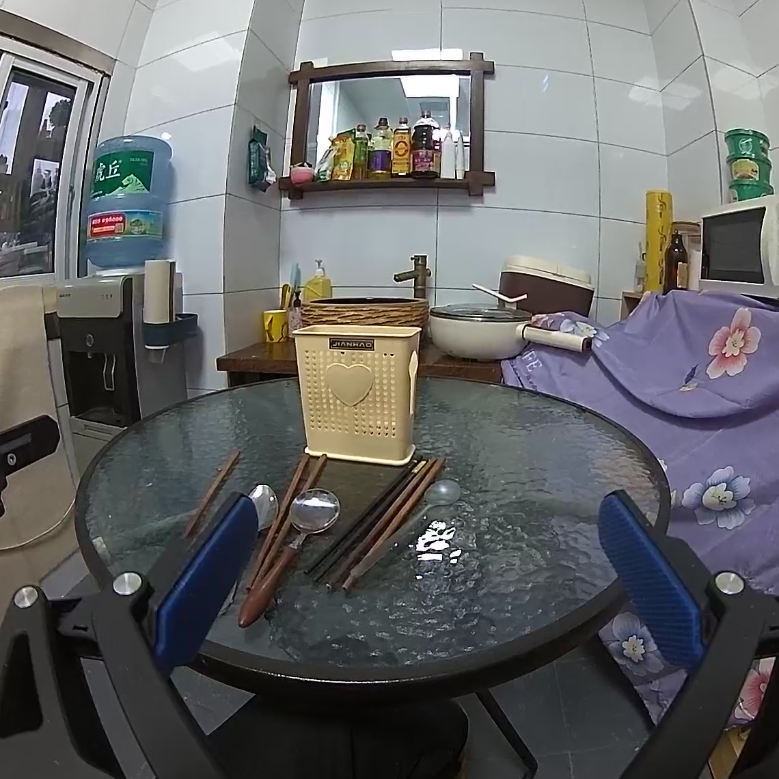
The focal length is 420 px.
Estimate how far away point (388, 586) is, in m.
0.286
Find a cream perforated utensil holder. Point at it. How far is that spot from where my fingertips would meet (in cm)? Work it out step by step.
Where the fingertips would meet: at (428, 488), depth ≈ 12.9 cm
Cream perforated utensil holder: at (359, 372), depth ≈ 47.2 cm
Forward = object depth − fingertip depth = 47.2 − 12.9 = 34.3 cm
Right of the fingertips ≈ -7.5 cm
Down from the fingertips ≈ -3.6 cm
Distance = √(forward² + right² + down²) = √(34.3² + (-7.5)² + (-3.6)²) = 35.3 cm
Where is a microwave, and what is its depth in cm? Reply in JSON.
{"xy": [750, 240], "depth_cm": 76.2}
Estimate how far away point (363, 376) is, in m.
0.473
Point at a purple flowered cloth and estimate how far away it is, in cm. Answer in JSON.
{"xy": [758, 465], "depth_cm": 51.8}
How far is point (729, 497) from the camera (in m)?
0.533
